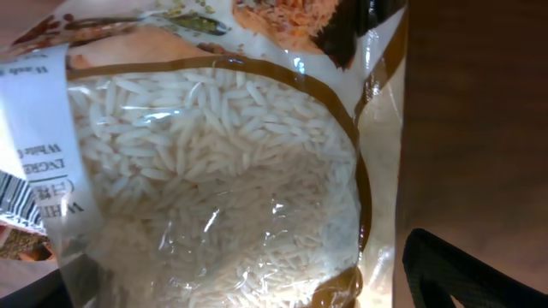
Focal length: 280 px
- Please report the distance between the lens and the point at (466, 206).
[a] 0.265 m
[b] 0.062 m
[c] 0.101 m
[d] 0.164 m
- c
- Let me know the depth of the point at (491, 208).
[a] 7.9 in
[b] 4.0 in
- b
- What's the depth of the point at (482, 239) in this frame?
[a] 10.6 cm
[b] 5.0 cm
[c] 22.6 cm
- a
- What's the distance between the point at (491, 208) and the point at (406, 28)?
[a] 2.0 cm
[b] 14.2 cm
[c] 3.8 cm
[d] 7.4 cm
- d
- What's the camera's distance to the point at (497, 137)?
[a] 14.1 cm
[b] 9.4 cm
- b
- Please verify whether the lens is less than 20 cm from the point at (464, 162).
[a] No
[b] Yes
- b
